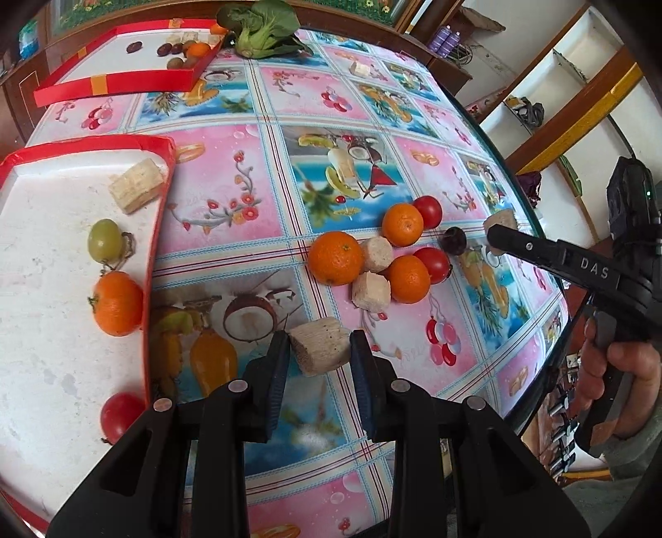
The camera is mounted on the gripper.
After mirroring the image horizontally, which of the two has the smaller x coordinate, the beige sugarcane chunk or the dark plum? the dark plum
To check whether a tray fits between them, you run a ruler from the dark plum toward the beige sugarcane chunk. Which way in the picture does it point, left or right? left
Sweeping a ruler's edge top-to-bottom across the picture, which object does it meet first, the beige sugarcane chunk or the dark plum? the dark plum
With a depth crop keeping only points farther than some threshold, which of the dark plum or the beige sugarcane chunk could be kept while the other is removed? the dark plum
